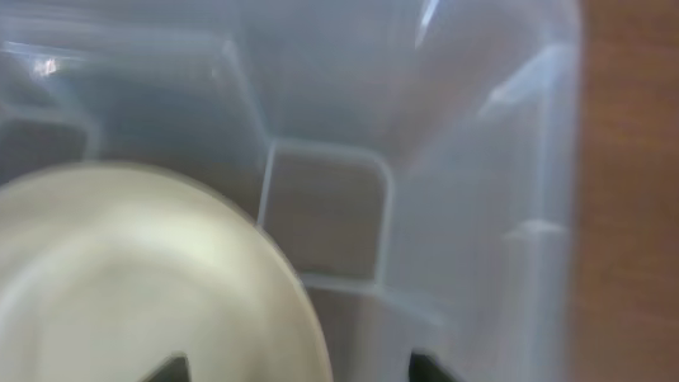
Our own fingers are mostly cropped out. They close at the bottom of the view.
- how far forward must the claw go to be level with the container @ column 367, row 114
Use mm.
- 189 mm.
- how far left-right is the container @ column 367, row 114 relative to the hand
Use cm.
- 4.7 cm to the right, approximately.
